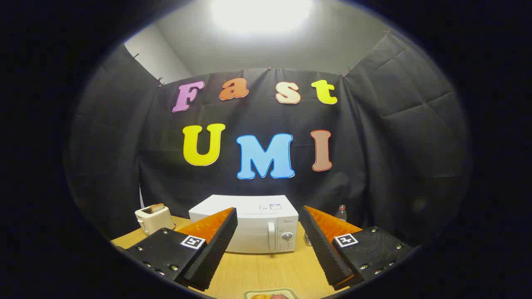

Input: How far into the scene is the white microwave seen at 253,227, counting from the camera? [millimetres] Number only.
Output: 393
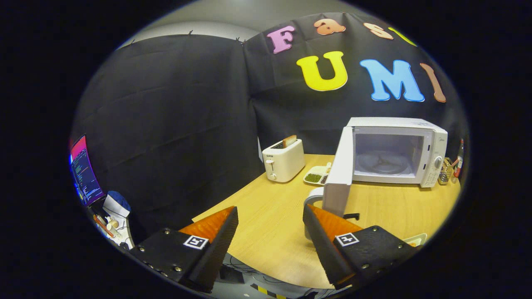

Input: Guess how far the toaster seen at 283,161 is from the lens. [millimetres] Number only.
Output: 537
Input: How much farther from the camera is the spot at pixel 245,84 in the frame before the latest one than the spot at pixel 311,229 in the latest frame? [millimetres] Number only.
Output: 772
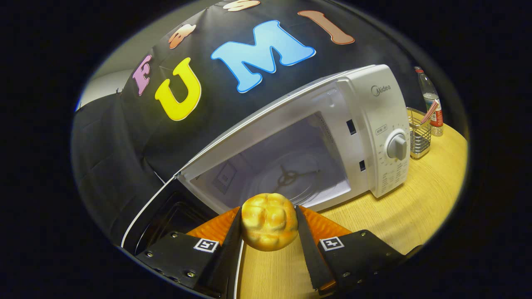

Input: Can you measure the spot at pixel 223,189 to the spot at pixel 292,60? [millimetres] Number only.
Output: 529
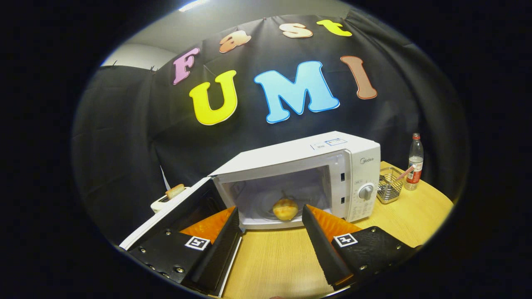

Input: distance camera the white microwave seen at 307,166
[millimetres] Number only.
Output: 244
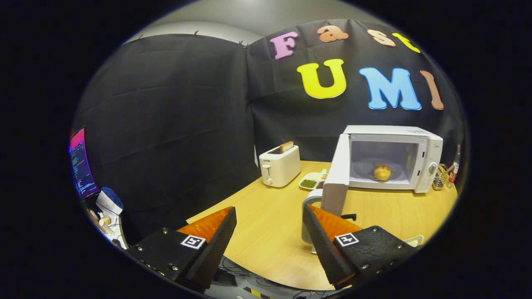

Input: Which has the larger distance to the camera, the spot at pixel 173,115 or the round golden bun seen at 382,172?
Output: spot at pixel 173,115
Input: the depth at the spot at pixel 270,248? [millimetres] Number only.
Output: 266
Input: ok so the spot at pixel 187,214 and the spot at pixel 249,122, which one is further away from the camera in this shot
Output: spot at pixel 249,122
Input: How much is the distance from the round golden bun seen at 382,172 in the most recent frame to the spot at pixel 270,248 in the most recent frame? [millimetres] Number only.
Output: 452
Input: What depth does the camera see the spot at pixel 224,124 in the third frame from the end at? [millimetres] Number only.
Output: 535
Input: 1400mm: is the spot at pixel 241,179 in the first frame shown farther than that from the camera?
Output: No.
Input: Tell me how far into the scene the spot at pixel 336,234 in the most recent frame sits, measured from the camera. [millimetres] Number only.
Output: 77
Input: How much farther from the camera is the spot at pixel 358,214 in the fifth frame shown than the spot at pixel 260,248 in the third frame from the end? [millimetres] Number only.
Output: 202
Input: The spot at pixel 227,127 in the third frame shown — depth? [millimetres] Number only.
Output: 543
